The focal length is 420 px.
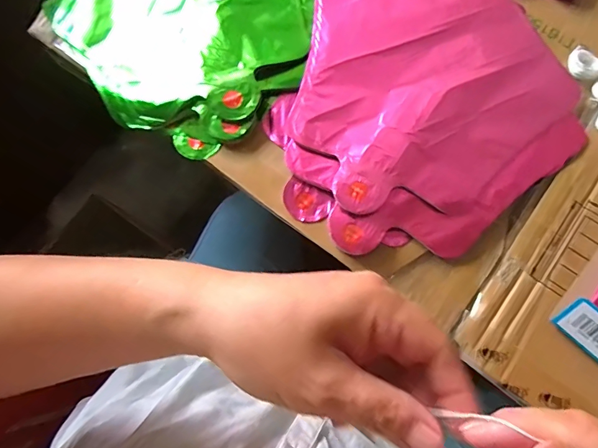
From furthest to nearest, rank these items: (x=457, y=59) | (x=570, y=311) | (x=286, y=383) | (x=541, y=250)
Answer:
(x=457, y=59) → (x=541, y=250) → (x=570, y=311) → (x=286, y=383)

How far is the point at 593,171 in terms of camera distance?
0.321 meters

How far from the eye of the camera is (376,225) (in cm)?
31.7

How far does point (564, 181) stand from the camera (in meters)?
0.322

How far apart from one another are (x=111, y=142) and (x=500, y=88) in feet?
2.960

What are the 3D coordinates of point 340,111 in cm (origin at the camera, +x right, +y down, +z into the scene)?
(3.6, -9.6, 34.9)

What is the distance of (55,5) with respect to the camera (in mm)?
425

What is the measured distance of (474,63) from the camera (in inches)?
13.64

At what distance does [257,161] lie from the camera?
359 millimetres

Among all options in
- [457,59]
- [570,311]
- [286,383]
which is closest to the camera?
[286,383]

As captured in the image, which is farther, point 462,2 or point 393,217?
point 462,2

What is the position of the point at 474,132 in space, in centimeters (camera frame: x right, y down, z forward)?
(14.6, -7.6, 33.1)

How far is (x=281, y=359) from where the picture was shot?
0.571 ft

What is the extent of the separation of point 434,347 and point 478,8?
0.327 m

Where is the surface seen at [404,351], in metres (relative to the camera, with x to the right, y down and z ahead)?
(0.047, 0.055, 0.181)

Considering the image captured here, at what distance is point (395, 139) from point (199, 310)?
216mm

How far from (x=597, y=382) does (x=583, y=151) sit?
0.181m

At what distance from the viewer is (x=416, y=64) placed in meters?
0.354

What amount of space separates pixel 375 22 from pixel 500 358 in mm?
301

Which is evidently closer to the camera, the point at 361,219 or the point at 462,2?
the point at 361,219

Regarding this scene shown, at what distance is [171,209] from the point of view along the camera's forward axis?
1.133 metres

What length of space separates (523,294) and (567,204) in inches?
3.28
